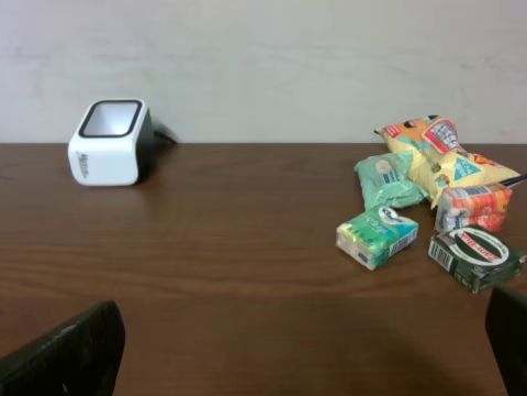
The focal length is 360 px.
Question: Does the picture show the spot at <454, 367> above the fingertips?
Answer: No.

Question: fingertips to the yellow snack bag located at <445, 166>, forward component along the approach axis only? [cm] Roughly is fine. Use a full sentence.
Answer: To be level with the yellow snack bag located at <445, 166>, the gripper must still advance 34 centimetres.

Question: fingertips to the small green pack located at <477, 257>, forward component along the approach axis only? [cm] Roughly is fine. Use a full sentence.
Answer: To be level with the small green pack located at <477, 257>, the gripper must still advance 21 centimetres.

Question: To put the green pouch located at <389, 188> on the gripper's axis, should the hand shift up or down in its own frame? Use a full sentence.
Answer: In the gripper's own frame, pointing straight at the green pouch located at <389, 188> requires the gripper to move down.

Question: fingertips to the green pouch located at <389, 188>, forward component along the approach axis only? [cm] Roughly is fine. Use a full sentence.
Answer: To be level with the green pouch located at <389, 188>, the gripper must still advance 32 centimetres.

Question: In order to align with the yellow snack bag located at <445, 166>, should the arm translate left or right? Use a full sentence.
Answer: Relative to my fingers, the yellow snack bag located at <445, 166> is on my right.

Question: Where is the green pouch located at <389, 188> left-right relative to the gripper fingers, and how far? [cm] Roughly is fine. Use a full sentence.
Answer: In the left-right direction, the green pouch located at <389, 188> is displaced from the claw by 11 centimetres right.

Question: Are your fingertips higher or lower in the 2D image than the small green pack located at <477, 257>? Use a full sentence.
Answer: In the 2D image, the fingertips appear lower than the small green pack located at <477, 257>.

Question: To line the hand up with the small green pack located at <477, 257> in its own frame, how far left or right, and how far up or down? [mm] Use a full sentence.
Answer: The in-plane displacement from the gripper axis to the small green pack located at <477, 257> amounts to 166 millimetres right and 118 millimetres down.

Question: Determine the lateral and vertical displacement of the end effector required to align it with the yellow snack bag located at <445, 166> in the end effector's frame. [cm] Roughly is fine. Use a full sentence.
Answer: In the gripper frame, pointing the fingers straight at the yellow snack bag located at <445, 166> calls for a shift of 18 centimetres right and 8 centimetres down.

